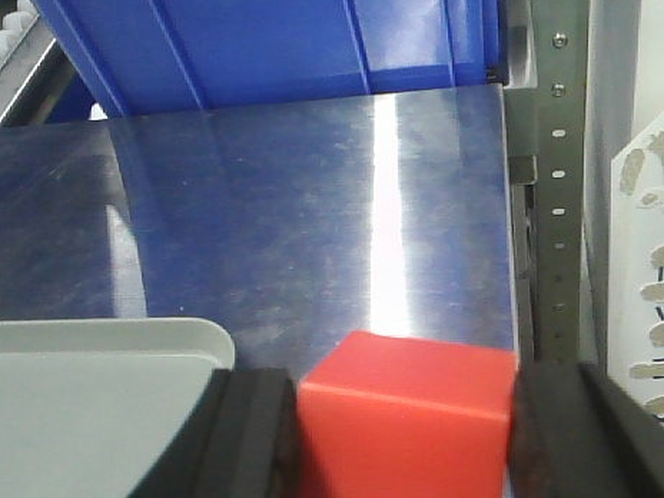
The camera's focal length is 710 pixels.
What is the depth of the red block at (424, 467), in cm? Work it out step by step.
Physical span: about 3.0 cm
Edge pixels: (303, 455), (502, 475)
Span in pixels = sqrt((502 - 303)^2 + (475 - 455)^2) = 200 px
Depth = focal length * physical span / span in pixels = 710 * 3.0 / 200 = 10.7 cm
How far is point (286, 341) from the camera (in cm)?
35.2
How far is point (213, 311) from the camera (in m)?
0.377
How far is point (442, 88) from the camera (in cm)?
53.2
